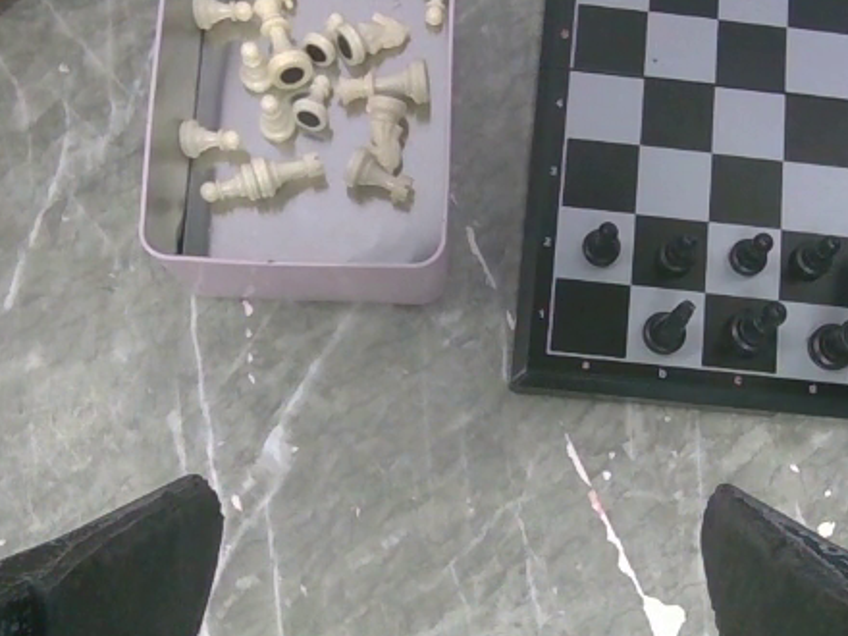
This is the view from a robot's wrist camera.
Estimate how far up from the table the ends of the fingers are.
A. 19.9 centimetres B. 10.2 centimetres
A
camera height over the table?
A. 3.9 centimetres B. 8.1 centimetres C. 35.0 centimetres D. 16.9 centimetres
C
